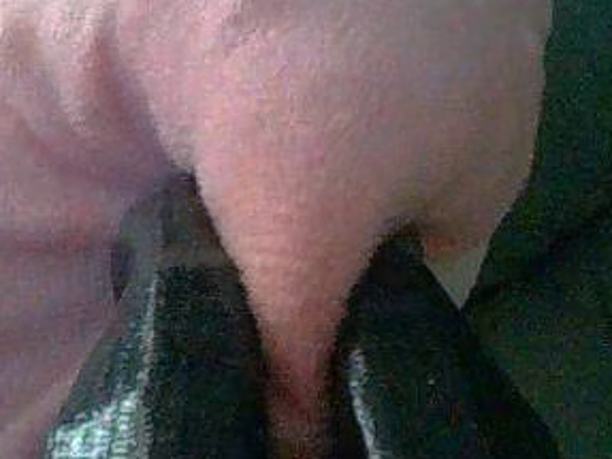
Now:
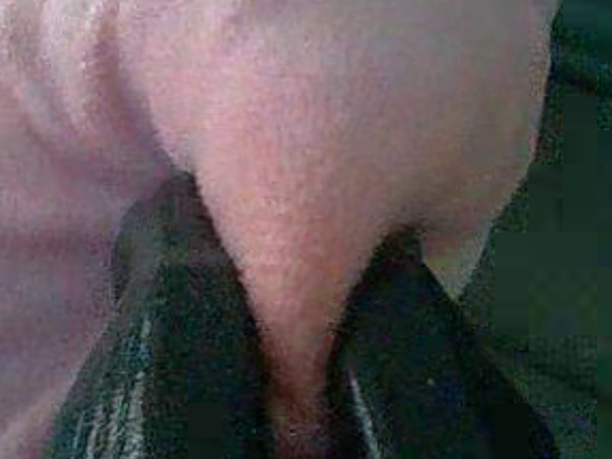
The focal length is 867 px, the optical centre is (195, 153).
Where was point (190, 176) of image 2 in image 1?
moved
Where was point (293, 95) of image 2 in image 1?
moved
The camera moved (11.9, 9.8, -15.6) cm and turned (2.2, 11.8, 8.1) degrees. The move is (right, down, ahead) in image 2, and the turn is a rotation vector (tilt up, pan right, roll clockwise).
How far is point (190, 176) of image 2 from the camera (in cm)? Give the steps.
Match in image 1: it moved, so can't triangulate
Depth ≈ 9.1 cm
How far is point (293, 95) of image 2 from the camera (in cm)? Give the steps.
Match in image 1: it moved, so can't triangulate
Depth ≈ 7.7 cm
